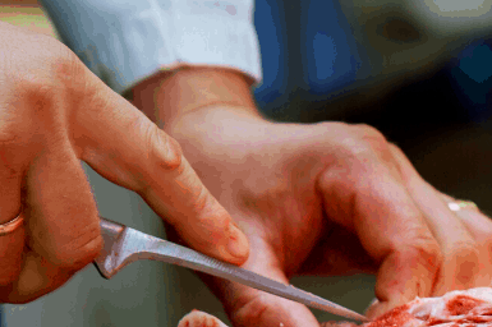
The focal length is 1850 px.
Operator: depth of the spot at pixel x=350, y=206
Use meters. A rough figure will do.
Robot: Roughly 0.93 meters.
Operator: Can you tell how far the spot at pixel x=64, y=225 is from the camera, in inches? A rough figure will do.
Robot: Roughly 32 inches.
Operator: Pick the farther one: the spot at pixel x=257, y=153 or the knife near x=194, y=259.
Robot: The spot at pixel x=257, y=153.
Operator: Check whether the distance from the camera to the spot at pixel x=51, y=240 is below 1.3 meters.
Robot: Yes.
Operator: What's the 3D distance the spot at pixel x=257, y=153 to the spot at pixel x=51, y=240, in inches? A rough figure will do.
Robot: Roughly 7 inches.
